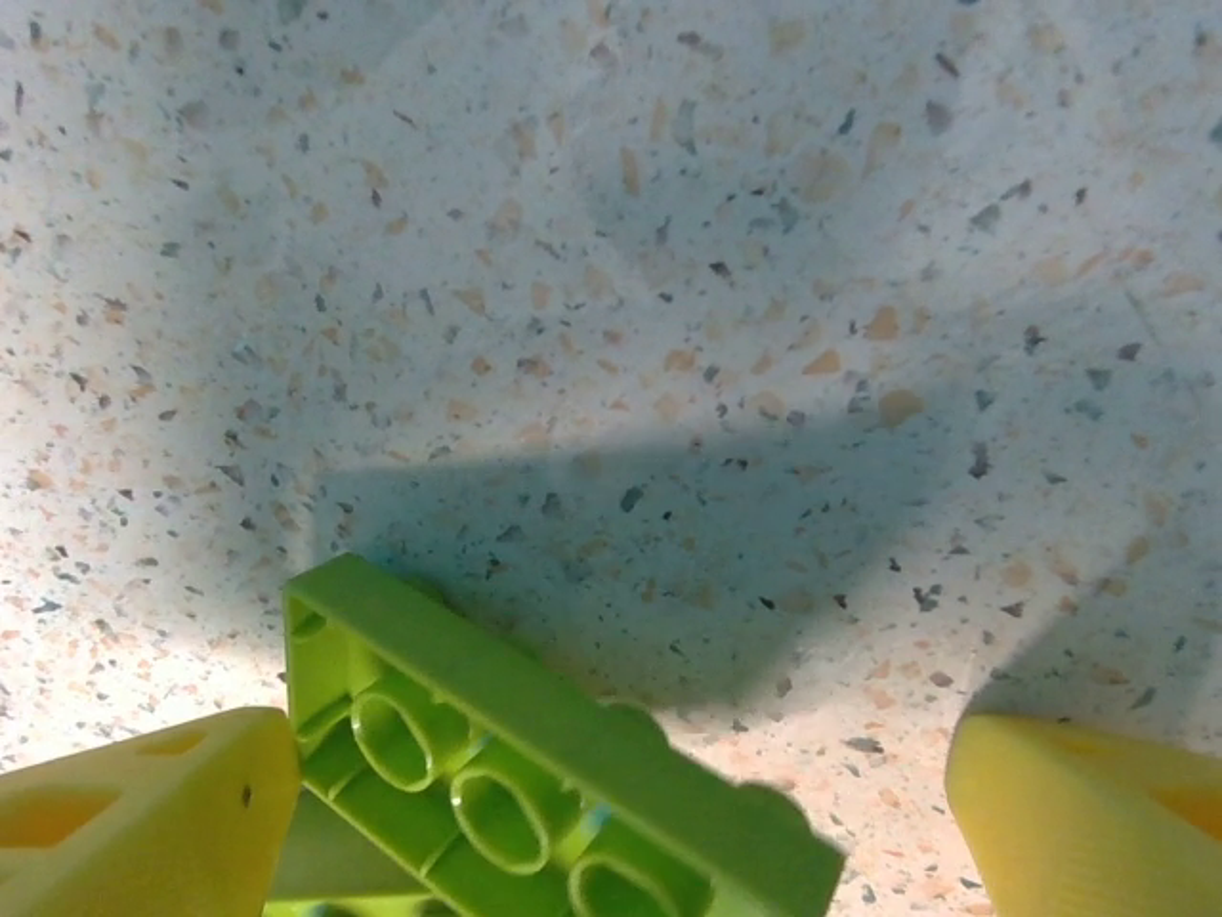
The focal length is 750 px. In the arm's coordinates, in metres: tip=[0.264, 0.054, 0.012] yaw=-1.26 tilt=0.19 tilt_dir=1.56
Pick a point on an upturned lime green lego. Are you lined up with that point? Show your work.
Upturned lime green lego: pixel (535, 793)
Going straight down, the gripper lands at: (625, 744)
Offset right in the image ≈ -0.007 m
Offset up in the image ≈ 0.004 m
Image right, in the arm's axes = (cos(yaw), sin(yaw)) = (cos(-1.26), sin(-1.26)) = (0.306, -0.952)
Image up, in the arm's axes = (-sin(yaw), cos(yaw)) = (0.952, 0.306)
Move = offset right * image right + offset up * image up = -0.007 * (0.306, -0.952) + 0.004 * (0.952, 0.306) = (0.002, 0.008) m
New position = tip + move = (0.264, 0.054) + (0.002, 0.008) = (0.266, 0.062) m
Distance to move = sqrt(0.002^2 + 0.008^2) = 0.008 m
Lined up (within 0.02 m)? 0.008 < 0.02, so yes
